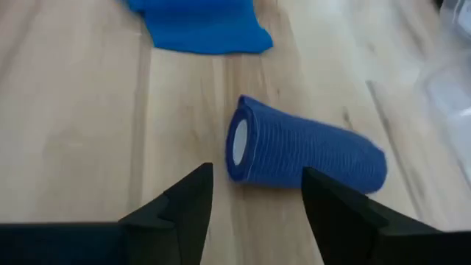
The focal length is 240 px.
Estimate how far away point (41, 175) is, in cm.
10.5
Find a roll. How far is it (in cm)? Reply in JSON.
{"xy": [278, 143], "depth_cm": 12.5}
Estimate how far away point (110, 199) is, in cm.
11.2
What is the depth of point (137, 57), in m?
0.150
